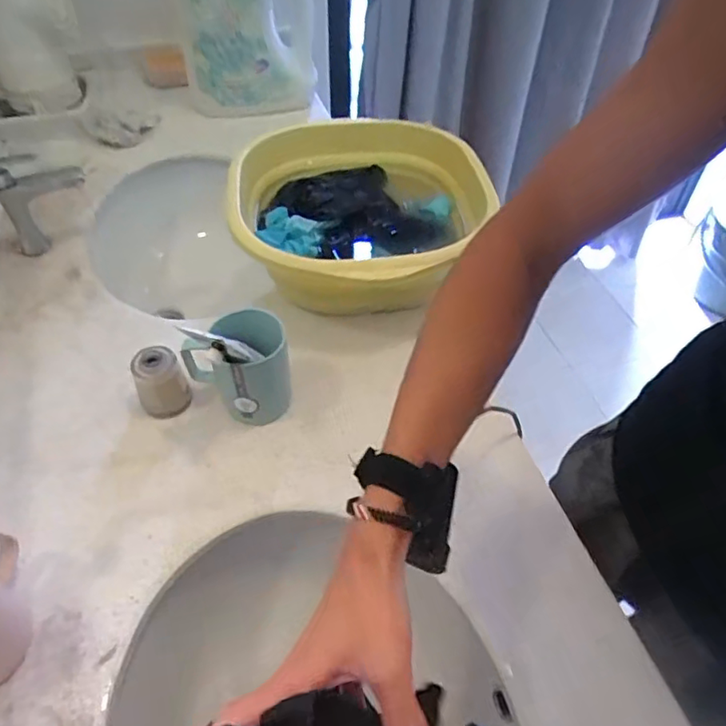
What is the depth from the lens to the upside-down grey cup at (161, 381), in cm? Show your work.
Edge pixels: (149, 346), (171, 417)
Real size across the view ~ 8.0 cm
Size in the image = sqrt((171 - 149)**2 + (417 - 346)**2) = 74 px
Focal length ~ 580 px
Distance from the camera = focal length * real size / size in the image = 580 * 8.0 / 74 = 62.7 cm
